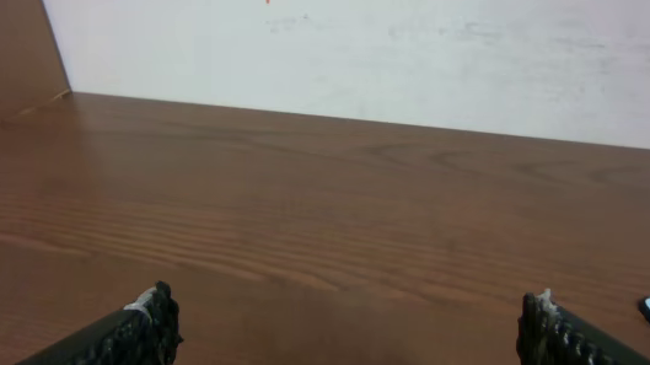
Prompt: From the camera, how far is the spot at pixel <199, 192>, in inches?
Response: 17.5

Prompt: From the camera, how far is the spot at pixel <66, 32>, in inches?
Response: 25.4

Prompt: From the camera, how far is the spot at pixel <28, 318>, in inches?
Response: 11.9

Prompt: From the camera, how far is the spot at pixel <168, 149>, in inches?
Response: 20.8

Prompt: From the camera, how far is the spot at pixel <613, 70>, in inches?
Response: 20.3

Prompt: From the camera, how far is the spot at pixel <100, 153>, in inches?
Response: 20.4

